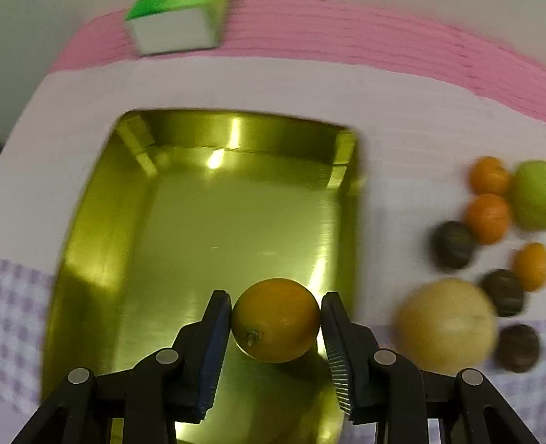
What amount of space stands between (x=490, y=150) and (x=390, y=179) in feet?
0.409

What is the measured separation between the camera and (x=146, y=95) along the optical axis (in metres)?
0.257

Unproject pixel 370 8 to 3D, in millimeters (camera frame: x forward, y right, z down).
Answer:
(306, 127, -279)

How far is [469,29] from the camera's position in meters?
0.294

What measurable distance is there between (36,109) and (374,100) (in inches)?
15.03

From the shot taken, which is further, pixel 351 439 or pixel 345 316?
pixel 351 439

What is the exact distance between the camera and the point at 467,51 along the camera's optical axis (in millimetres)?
281

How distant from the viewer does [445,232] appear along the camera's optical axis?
183 millimetres

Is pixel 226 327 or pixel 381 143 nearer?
pixel 226 327

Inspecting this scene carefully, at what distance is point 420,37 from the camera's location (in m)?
0.286

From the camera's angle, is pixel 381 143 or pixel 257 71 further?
pixel 257 71

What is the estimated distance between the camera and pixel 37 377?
0.533ft

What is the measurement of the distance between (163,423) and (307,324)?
2.51 inches

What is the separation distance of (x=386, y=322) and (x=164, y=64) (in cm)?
31.3

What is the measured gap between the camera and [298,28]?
29.0cm

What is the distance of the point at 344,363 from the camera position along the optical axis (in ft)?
0.253

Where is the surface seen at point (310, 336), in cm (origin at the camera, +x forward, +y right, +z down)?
(10.6, 1.4, 4.3)

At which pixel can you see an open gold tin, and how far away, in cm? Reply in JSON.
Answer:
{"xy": [195, 233], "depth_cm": 20.4}
